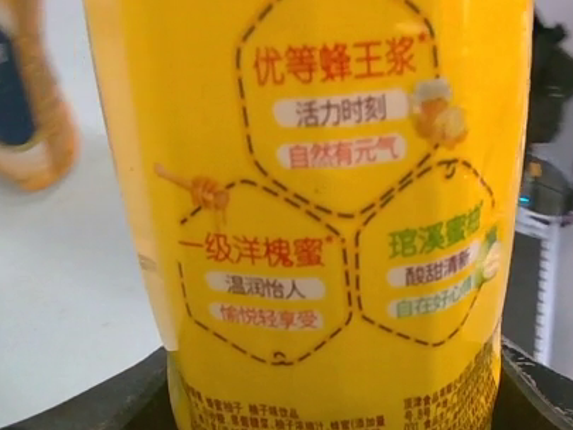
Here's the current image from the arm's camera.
distance from camera to the spot at (266, 427) ... 3.1 in
farther one between the spot at (239, 208) and the spot at (58, 368) ... The spot at (58, 368)
the spot at (13, 275) distance to camera ... 14.4 in
closer to camera (the spot at (457, 269) vs the spot at (101, 142)) ... The spot at (457, 269)
range to the spot at (437, 375) ... 2.9 in
